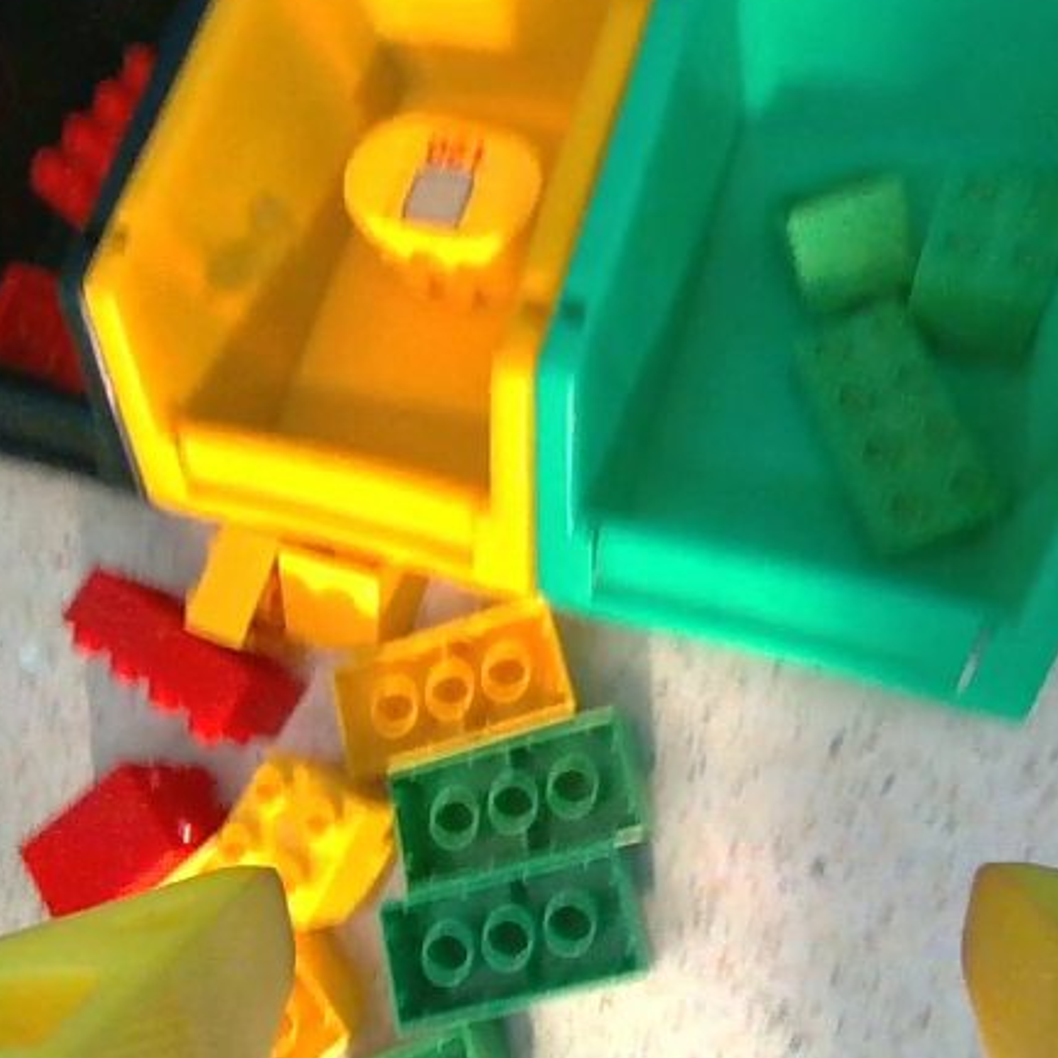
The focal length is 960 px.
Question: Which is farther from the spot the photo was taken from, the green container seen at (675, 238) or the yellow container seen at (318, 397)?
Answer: the yellow container

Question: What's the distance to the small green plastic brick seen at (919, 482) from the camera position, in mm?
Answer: about 247mm

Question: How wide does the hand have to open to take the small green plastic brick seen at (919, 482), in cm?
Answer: about 3.3cm

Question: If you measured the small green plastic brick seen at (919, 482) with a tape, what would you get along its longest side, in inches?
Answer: about 2.5in

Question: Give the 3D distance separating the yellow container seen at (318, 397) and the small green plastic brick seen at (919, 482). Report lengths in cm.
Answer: about 18.5cm

